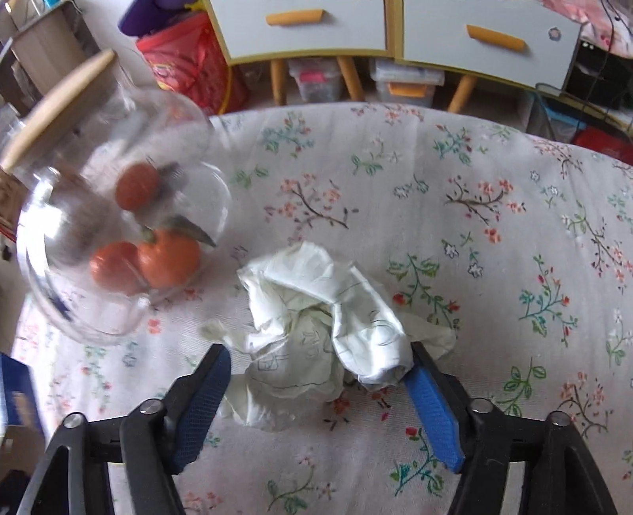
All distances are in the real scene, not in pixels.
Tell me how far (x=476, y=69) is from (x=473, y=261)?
544 millimetres

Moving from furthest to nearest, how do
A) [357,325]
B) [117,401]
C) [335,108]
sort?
[335,108] → [117,401] → [357,325]

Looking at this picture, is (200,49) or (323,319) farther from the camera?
(200,49)

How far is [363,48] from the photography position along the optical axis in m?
0.444

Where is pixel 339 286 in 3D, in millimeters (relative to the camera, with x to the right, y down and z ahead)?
(9, 9, 102)

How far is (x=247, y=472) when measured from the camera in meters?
0.113

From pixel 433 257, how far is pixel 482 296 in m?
0.039

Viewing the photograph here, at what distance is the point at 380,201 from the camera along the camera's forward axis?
0.573 feet

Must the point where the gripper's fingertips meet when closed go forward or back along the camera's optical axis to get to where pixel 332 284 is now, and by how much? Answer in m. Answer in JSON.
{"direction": "back", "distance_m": 0.028}

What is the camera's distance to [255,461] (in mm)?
116

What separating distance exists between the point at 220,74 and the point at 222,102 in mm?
98

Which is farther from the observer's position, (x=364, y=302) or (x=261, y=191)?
(x=261, y=191)

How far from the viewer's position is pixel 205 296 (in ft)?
0.547

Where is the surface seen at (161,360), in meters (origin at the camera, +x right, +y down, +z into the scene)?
(-0.103, 0.065, 0.152)

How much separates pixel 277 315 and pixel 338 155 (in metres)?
0.140

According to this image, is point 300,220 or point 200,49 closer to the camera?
point 300,220

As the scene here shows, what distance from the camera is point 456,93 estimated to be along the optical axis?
1.611ft

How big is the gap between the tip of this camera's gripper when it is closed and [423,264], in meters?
0.076

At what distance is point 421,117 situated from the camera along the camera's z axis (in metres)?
0.191

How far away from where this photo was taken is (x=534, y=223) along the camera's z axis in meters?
0.147

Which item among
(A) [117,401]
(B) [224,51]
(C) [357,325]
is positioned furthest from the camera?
(B) [224,51]

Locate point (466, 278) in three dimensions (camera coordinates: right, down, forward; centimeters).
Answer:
(9.0, 0.9, 14.2)

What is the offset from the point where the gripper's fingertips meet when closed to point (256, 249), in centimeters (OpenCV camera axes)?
(-3.9, -4.6, 4.5)

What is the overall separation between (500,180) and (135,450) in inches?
9.93

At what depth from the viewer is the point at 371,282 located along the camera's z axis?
0.107 m

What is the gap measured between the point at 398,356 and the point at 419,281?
70 mm

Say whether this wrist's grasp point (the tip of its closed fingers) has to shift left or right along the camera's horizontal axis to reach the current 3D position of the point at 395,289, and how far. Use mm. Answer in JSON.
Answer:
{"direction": "right", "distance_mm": 45}
